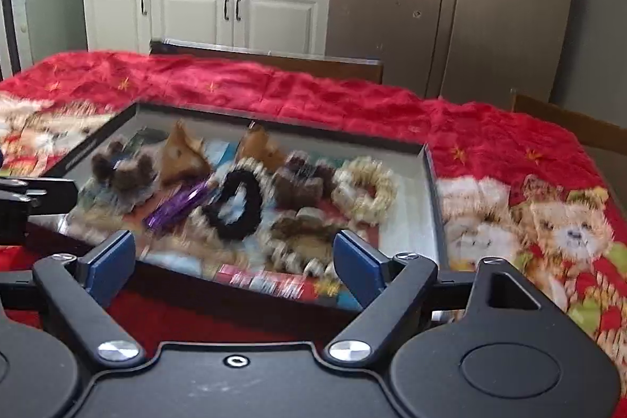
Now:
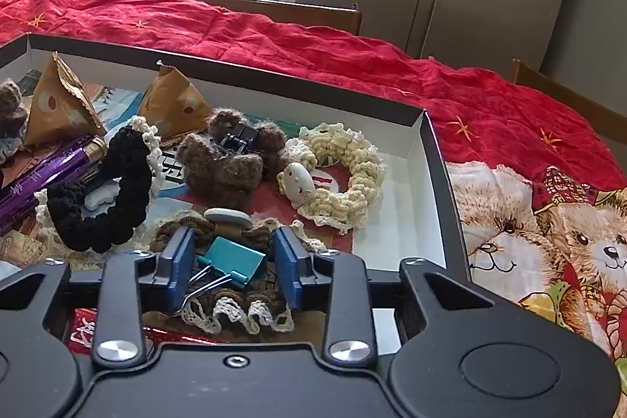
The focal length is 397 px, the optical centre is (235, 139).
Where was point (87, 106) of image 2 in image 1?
[202, 155]
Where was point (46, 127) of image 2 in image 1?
[175, 170]
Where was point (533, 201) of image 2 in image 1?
[509, 202]
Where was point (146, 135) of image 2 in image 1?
[255, 172]
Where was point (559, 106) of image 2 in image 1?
[547, 127]
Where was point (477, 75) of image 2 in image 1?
[476, 109]
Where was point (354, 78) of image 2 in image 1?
[377, 122]
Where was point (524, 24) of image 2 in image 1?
[534, 47]
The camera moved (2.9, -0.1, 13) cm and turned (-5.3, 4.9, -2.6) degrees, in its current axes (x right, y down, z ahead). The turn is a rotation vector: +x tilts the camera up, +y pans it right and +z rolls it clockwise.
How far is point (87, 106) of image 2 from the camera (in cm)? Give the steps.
Match in image 1: (202, 155)
Lens distortion: too large to triangulate
Depth by eye: about 22.4 cm
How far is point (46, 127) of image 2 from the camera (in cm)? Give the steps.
Match in image 1: (175, 170)
Lens distortion: too large to triangulate
Depth by eye: about 21.7 cm
